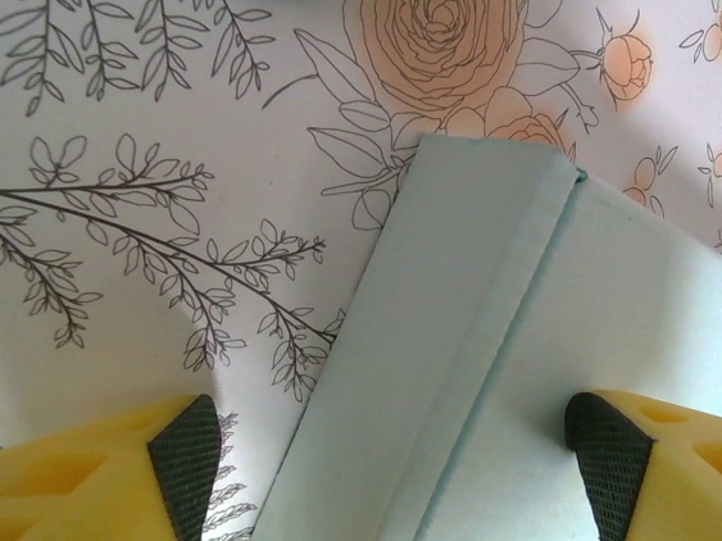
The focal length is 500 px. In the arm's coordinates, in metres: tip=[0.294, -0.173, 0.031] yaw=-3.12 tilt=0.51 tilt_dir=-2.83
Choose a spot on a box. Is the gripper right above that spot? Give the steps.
Box: at (546, 337)
Where the gripper would land: (394, 416)
Gap right in the image ≈ 0.017 m
Gap up in the image ≈ 0.022 m
Image right, in the arm's axes = (cos(yaw), sin(yaw)) = (cos(-3.12), sin(-3.12)) = (-1.000, -0.022)
Image up, in the arm's axes = (-sin(yaw), cos(yaw)) = (0.022, -1.000)
Move = gap right × image right + gap up × image up = 0.017 × (-1.000, -0.022) + 0.022 × (0.022, -1.000) = (-0.017, -0.022) m
Target = tip + move = (0.294, -0.173) + (-0.017, -0.022) = (0.277, -0.195) m
Distance to move = √((-0.017)² + (-0.022)²) = 0.028 m
Lined up (within 0.02 m)? 0.028 ≥ 0.02, so no
